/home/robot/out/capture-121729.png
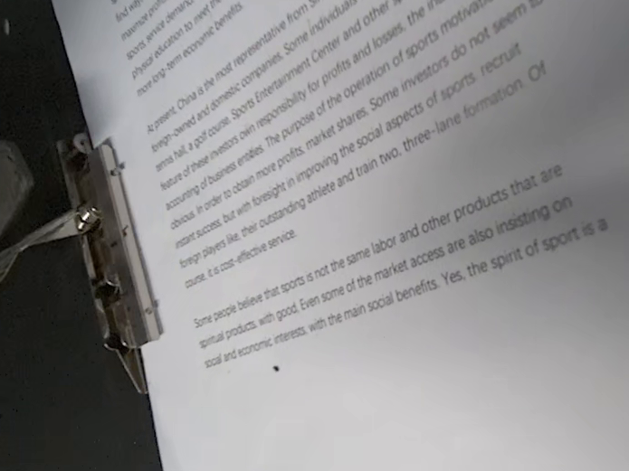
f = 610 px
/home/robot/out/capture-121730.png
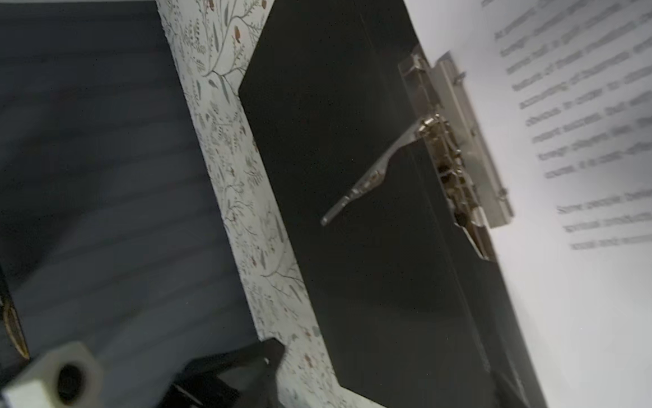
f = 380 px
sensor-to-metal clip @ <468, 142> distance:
16cm.
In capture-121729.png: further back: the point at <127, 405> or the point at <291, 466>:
The point at <127, 405>.
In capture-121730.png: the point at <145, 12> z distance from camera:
71cm.
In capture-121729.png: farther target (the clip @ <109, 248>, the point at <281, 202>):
The clip @ <109, 248>.
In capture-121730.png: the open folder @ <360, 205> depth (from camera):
26cm.
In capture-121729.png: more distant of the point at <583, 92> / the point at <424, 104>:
The point at <424, 104>.
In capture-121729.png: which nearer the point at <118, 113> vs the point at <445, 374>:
The point at <445, 374>.
